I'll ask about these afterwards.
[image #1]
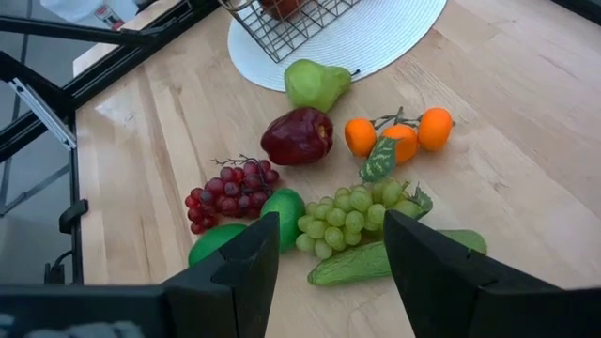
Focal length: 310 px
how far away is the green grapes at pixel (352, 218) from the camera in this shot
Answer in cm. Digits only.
27.6
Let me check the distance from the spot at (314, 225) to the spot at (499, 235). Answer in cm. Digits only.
17.2
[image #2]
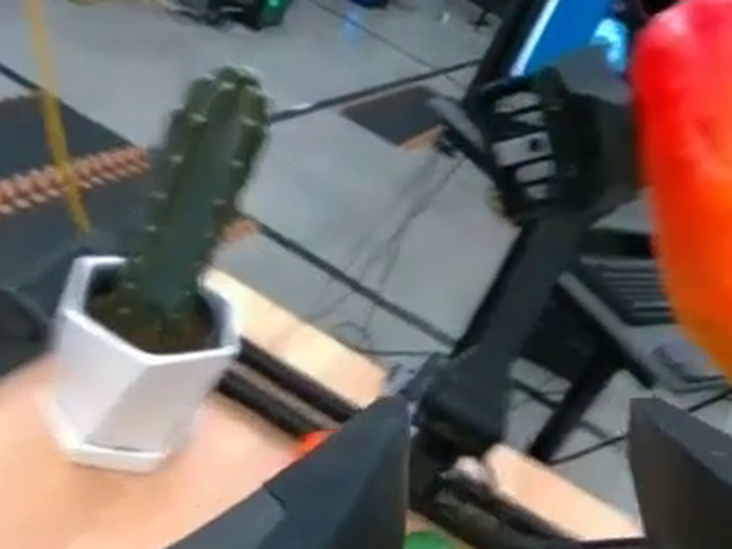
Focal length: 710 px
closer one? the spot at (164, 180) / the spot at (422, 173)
spot at (164, 180)
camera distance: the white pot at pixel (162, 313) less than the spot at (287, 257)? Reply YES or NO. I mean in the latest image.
YES.
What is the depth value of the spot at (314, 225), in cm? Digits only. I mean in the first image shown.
29.6
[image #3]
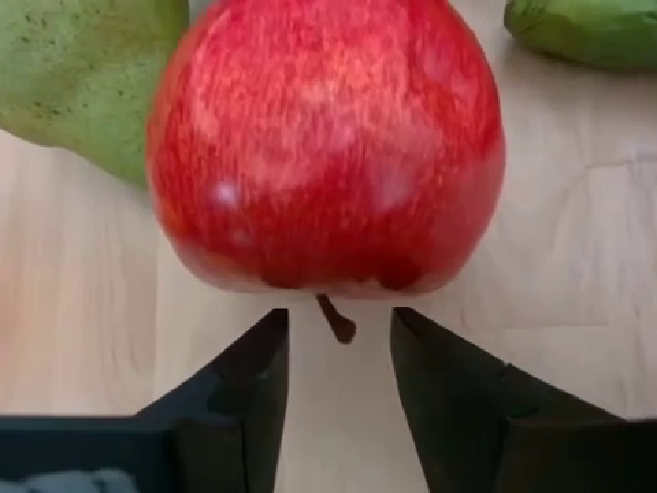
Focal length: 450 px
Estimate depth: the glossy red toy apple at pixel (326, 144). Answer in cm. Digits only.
7.2
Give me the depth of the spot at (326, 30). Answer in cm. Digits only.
7.5
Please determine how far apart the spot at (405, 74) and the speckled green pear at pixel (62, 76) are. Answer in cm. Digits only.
9.8
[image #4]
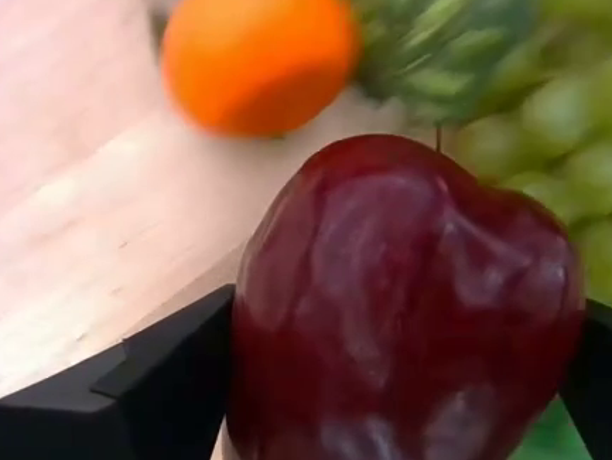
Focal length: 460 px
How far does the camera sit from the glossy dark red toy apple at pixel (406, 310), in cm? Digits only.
7.0
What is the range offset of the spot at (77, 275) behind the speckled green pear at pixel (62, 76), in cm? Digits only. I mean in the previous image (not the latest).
4.9
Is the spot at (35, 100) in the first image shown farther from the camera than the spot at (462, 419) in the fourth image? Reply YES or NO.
YES.
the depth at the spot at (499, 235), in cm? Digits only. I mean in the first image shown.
28.0
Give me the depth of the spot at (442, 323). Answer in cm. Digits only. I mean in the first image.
6.9
